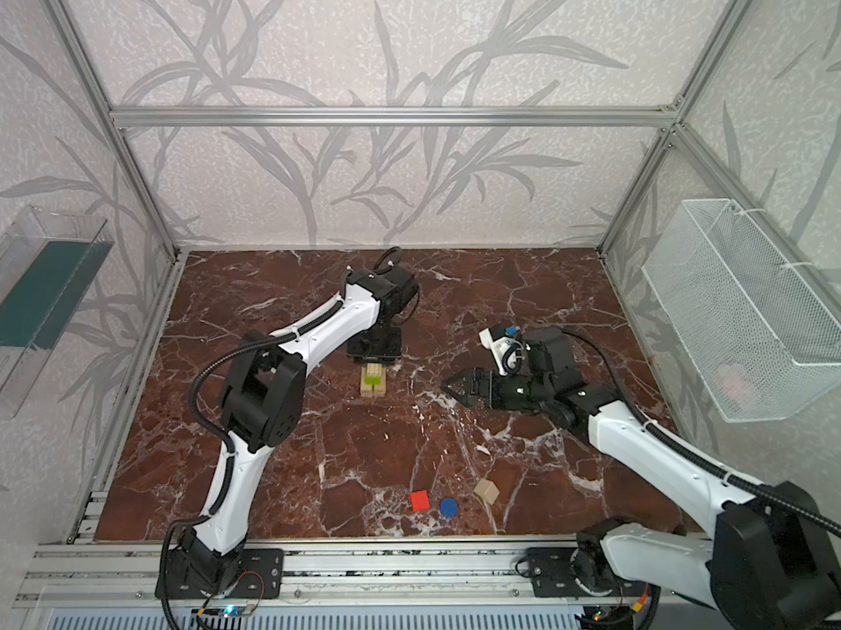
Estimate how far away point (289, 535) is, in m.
0.797
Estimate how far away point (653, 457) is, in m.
0.516
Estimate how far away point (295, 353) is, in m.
0.565
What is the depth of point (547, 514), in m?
0.814
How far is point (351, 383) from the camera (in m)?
0.985
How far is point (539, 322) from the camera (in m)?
1.095
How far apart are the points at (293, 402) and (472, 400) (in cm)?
33.3
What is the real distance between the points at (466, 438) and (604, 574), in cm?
31.1
